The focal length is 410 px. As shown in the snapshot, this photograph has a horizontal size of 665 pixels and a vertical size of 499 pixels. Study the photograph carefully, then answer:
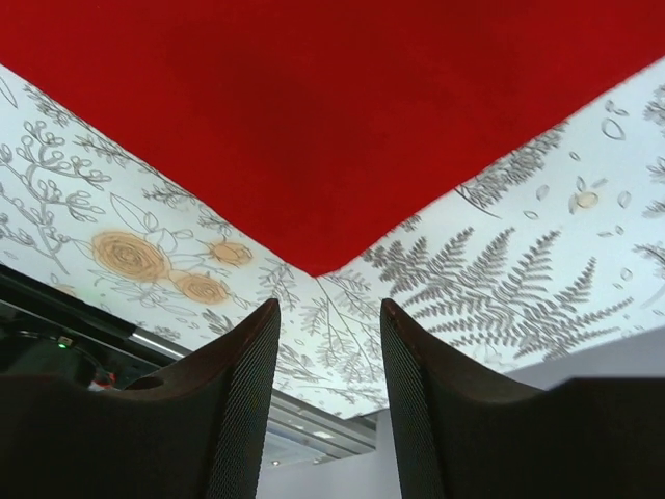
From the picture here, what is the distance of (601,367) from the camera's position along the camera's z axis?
10.10 inches

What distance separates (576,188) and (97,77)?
7.24 inches

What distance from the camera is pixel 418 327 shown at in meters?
0.113

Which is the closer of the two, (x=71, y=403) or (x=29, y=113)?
(x=71, y=403)

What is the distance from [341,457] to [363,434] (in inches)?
2.37

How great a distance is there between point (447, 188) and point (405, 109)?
0.131 ft

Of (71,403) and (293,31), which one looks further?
(293,31)

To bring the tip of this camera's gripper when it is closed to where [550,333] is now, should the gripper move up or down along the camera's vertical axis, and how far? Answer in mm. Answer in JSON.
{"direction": "down", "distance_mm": 27}

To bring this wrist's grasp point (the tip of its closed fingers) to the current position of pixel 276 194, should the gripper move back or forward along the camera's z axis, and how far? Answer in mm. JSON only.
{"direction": "forward", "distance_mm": 25}

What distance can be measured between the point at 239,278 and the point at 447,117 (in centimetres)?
13.3

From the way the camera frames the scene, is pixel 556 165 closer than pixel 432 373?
No

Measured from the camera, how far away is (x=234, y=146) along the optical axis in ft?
0.518

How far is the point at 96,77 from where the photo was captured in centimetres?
14.1

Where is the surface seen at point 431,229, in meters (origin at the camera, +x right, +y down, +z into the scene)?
(0.045, -0.011, 0.184)

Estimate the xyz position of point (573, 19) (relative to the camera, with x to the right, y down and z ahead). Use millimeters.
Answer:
(70, -69, 118)

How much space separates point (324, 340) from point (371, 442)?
0.200 m

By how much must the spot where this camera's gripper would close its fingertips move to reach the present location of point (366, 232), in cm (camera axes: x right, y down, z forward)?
(1.7, -2.9, 3.8)

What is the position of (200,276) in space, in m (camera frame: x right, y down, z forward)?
(-0.072, 0.012, 0.222)

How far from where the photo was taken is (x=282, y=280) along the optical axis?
0.719ft

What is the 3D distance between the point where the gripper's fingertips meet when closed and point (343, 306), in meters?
0.085

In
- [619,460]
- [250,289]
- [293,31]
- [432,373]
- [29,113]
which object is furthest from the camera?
[250,289]

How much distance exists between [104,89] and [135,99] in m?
0.011

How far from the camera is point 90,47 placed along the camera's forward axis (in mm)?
133

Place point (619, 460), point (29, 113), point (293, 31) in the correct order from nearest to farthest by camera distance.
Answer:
1. point (619, 460)
2. point (293, 31)
3. point (29, 113)

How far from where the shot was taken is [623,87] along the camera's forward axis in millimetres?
131

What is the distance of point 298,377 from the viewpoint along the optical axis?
0.306m

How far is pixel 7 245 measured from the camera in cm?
21.3
